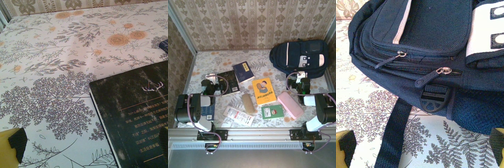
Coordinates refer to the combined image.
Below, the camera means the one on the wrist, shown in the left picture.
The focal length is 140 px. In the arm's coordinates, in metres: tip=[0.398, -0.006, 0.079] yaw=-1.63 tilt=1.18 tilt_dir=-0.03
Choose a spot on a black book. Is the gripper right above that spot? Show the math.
Black book: pixel (144, 112)
Spot straight below the gripper: (97, 156)
Offset right in the image ≈ 0.054 m
Offset up in the image ≈ 0.038 m
Image right, in the arm's axes = (cos(yaw), sin(yaw)) = (cos(-1.63), sin(-1.63)) = (-0.059, -0.998)
Image up, in the arm's axes = (-sin(yaw), cos(yaw)) = (0.998, -0.059)
Move = offset right × image right + offset up × image up = 0.054 × (-0.059, -0.998) + 0.038 × (0.998, -0.059) = (0.035, -0.056) m
Goal = tip + move = (0.398, -0.006) + (0.035, -0.056) = (0.433, -0.062) m
Distance to move = √(0.035² + (-0.056)²) = 0.066 m
Lined up (within 0.02 m)? 0.066 ≥ 0.02, so no
